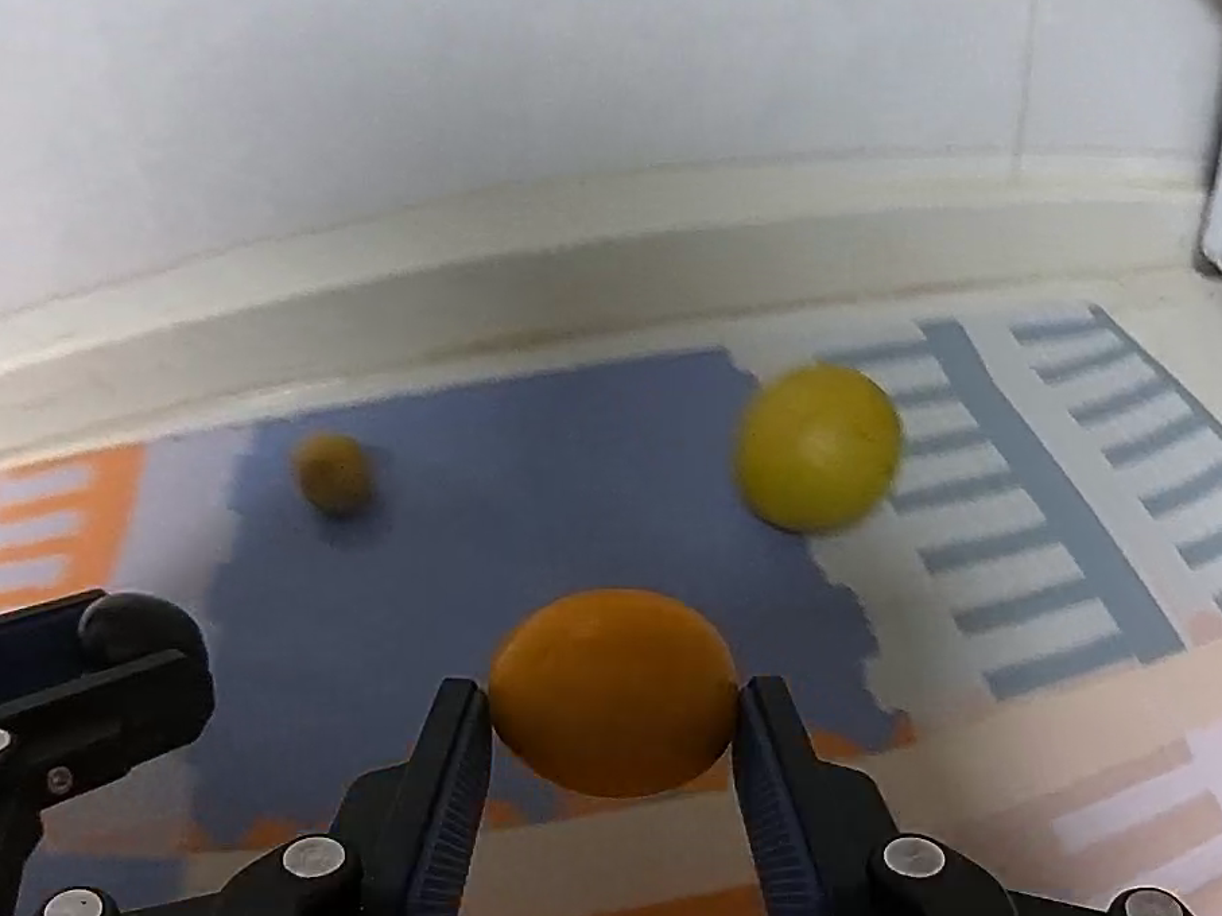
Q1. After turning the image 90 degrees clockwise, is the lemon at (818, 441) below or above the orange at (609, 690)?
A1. Below.

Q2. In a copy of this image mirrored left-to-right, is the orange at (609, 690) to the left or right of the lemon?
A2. Right.

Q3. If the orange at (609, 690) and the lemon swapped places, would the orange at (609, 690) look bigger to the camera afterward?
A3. No.

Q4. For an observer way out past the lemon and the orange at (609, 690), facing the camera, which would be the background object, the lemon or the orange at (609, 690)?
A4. The orange.

